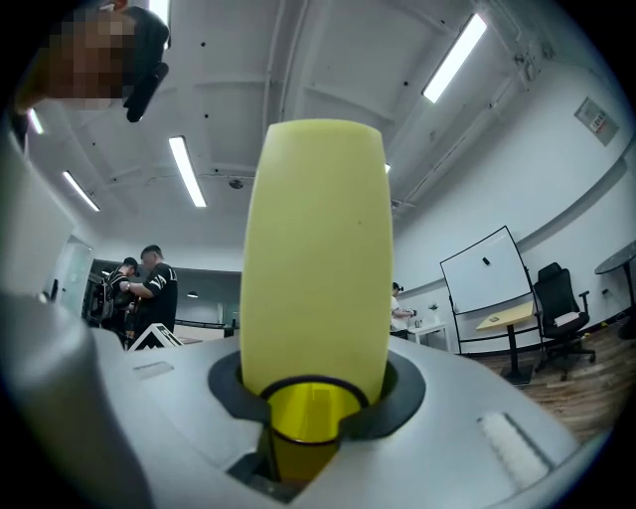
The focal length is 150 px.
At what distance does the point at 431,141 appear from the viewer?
1700 millimetres

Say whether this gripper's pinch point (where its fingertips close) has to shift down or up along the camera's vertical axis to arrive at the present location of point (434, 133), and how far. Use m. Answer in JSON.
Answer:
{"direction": "up", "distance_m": 1.848}

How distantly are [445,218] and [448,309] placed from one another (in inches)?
62.09

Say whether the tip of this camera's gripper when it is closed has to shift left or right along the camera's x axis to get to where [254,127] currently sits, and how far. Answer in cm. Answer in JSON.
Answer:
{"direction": "left", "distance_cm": 92.5}

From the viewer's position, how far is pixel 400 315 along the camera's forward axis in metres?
2.025

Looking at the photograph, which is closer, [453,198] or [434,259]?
[453,198]

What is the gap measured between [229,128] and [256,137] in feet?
1.425

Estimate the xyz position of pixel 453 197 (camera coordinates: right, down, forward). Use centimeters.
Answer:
(223.4, -92.8, 194.9)

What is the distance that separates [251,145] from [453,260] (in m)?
3.611

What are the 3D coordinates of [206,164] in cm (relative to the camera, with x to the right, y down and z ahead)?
(-200.2, -153.8, 202.1)

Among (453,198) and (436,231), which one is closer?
(453,198)

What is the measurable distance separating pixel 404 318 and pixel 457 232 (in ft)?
5.424

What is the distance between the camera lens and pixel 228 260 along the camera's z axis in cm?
287.9

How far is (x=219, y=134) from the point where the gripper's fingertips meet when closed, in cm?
278.3

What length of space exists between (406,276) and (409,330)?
126.3cm

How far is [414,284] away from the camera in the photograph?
8.933 ft

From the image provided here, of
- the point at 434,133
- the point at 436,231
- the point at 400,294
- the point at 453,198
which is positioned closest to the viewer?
the point at 434,133

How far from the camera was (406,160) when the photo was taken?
206.7cm

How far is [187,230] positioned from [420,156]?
492.4cm

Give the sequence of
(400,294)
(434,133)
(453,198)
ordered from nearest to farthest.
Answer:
(434,133)
(453,198)
(400,294)

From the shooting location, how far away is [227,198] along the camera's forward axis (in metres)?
2.754

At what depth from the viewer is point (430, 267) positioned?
2402 mm

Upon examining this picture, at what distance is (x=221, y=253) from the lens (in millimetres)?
2893

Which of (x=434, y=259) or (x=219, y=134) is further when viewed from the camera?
(x=434, y=259)

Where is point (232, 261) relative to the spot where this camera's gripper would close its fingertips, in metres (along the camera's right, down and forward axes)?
(-1.864, 0.148, 2.789)

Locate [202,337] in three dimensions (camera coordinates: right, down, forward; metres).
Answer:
(-2.153, 1.547, 2.088)

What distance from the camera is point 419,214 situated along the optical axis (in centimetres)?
265.4
